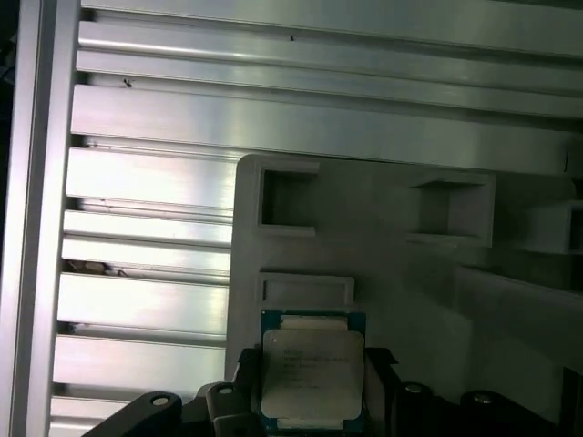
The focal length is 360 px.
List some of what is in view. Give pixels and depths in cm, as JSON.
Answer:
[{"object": "grey plastic tray", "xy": [401, 291], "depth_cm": 22.6}, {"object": "cpu", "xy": [311, 369], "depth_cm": 15.2}]

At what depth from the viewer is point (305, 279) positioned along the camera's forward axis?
0.699 ft

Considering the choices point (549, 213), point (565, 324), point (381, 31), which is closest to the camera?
point (565, 324)

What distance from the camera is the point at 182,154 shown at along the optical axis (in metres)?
0.229

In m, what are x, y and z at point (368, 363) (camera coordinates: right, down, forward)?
(0.031, 0.056, 0.144)

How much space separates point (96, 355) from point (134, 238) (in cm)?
8.0

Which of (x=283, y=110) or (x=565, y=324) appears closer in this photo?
(x=565, y=324)

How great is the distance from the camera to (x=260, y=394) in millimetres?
149

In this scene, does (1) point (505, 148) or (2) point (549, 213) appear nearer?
(2) point (549, 213)

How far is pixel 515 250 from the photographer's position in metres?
0.227

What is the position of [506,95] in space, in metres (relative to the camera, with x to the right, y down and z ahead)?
(0.141, -0.084, 0.232)

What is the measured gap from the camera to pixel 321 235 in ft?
0.736

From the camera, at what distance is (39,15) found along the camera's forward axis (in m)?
0.223

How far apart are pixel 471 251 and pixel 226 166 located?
16.4 cm

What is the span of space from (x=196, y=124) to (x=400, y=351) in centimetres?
19.3

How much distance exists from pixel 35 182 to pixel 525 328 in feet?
0.937

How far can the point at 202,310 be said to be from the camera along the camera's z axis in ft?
0.754

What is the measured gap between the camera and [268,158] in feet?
0.739
